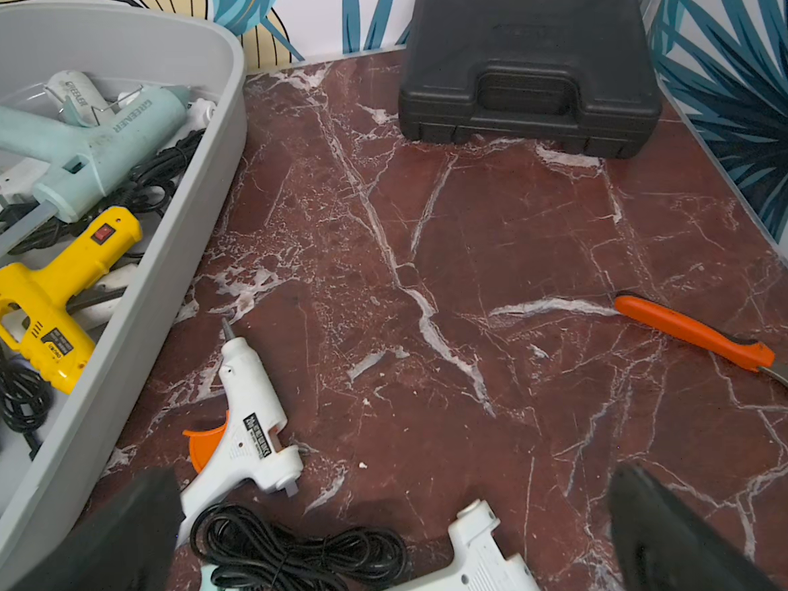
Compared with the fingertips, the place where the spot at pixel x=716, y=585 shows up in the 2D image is lower.
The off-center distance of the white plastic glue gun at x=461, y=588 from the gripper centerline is 4.0 centimetres right.
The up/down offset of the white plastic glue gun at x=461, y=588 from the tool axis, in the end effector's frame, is 20.0 centimetres down.
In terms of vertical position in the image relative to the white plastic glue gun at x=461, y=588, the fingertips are further up.
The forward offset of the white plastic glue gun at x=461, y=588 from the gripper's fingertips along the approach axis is 8.6 centimetres.
